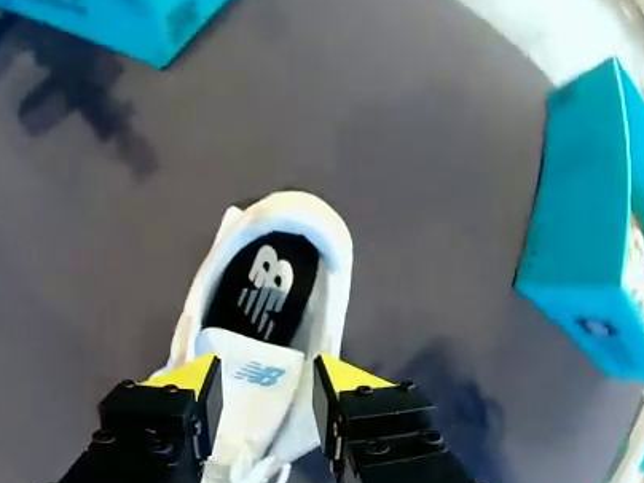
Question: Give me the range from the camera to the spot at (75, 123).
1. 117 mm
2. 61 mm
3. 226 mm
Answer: 3

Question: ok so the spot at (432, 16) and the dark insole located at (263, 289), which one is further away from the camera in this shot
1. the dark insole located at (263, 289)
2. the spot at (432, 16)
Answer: 2

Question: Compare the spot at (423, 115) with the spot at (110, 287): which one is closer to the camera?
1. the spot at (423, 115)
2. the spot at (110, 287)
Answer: 2

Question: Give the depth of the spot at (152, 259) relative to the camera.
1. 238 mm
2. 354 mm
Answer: 1

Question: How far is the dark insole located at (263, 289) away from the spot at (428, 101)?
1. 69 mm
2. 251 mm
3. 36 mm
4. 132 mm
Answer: 2

